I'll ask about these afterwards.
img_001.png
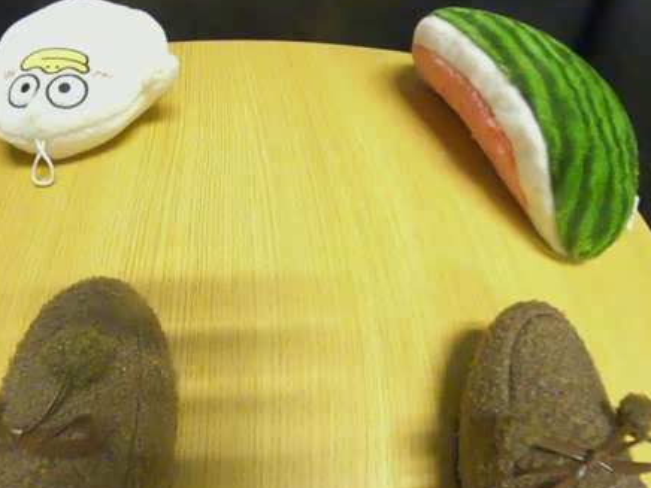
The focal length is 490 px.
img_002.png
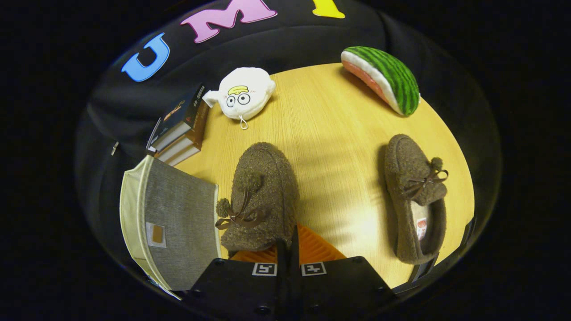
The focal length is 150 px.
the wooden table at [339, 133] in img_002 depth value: 26.9 cm.
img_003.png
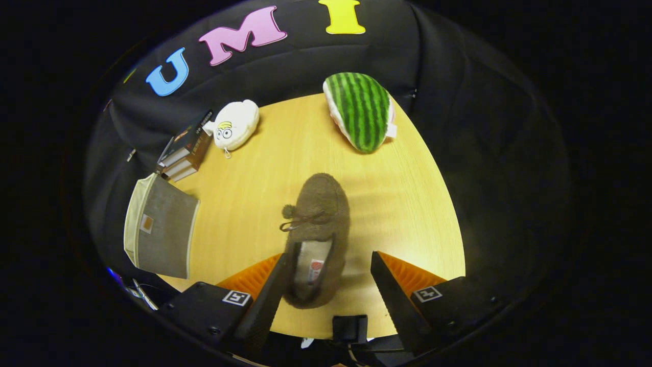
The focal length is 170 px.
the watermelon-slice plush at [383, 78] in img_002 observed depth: 20.0 cm.
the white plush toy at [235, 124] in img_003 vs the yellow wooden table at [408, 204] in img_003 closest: The yellow wooden table.
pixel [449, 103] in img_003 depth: 48.4 cm.
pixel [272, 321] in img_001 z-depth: 26.1 cm.
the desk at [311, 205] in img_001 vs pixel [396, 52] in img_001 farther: Pixel [396, 52] in img_001.
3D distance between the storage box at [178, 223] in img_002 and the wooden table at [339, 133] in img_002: 33.3 cm.
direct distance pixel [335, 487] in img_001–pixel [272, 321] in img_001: 10.6 cm.
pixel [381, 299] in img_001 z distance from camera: 28.3 cm.
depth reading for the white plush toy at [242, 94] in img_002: 28.8 cm.
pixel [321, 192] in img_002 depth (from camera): 22.8 cm.
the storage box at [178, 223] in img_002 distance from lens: 15.5 cm.
